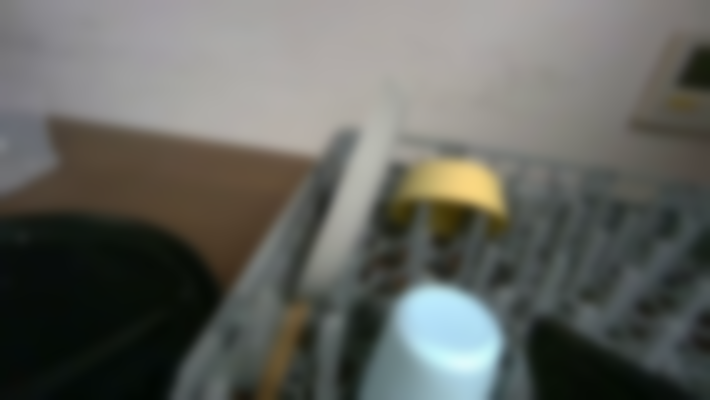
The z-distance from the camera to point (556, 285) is 290 millimetres.
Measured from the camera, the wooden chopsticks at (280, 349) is 257 millimetres away.
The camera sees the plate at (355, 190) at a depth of 226 millimetres.
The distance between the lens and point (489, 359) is 174 millimetres.
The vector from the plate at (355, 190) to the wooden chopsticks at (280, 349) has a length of 128 millimetres.
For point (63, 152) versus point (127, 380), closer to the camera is point (127, 380).
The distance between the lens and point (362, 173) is 228 millimetres.
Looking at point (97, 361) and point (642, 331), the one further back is point (642, 331).
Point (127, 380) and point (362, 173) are 172 millimetres apart.
